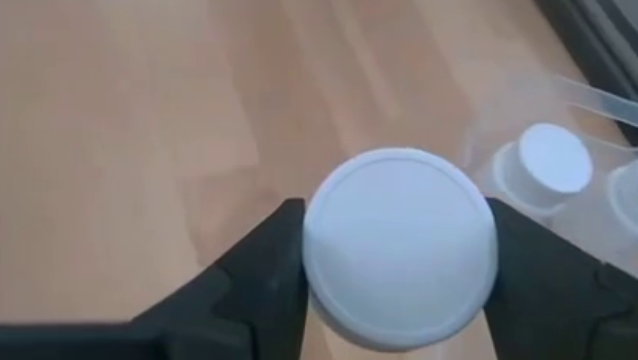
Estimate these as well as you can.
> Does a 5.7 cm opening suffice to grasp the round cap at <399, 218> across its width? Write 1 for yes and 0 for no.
1
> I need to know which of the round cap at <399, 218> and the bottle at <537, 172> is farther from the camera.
the bottle
